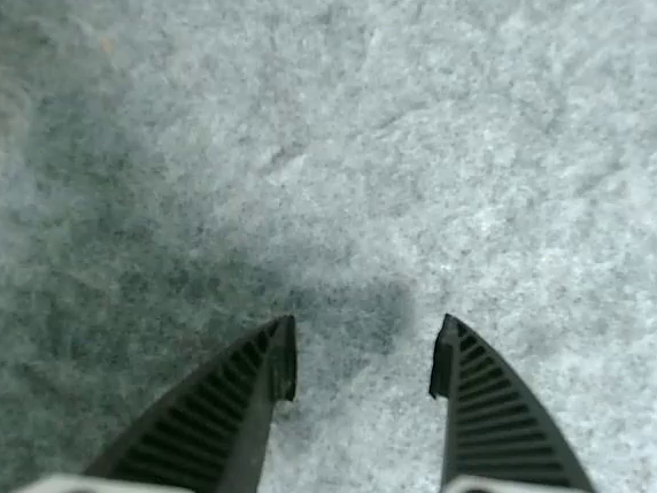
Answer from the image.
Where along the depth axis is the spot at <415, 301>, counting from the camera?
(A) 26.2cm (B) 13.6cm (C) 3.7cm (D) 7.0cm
B
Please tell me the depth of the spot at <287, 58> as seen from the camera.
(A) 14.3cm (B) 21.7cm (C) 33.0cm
A
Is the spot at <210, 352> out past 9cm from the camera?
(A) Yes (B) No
A
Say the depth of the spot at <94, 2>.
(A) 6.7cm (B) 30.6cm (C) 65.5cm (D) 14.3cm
D
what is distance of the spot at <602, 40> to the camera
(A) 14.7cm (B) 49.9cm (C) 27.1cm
A
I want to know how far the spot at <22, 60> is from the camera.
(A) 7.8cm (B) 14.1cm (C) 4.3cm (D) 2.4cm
B
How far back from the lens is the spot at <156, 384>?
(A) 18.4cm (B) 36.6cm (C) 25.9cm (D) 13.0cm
D
